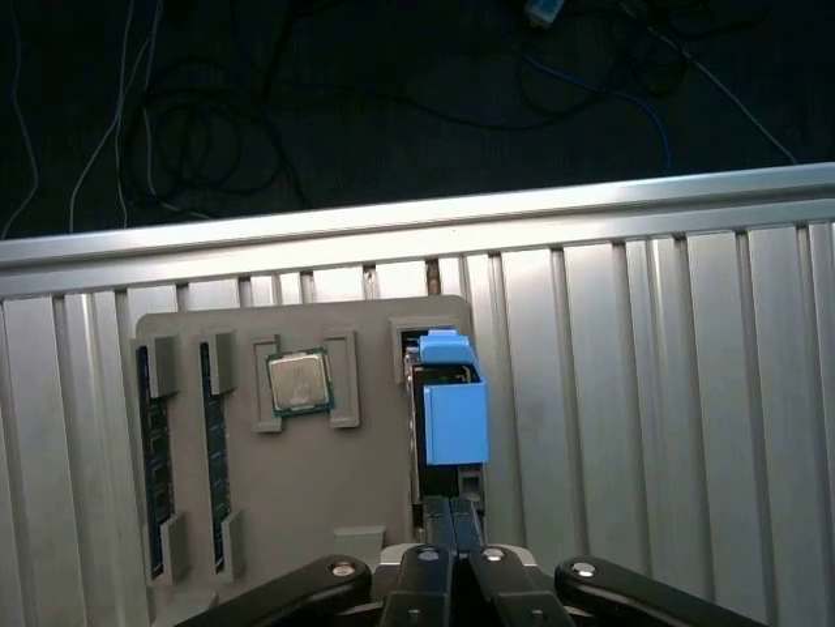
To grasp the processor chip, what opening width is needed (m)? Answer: 0.036 m, roughly.
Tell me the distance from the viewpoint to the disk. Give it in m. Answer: 0.168 m or so.
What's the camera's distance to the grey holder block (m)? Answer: About 0.321 m.
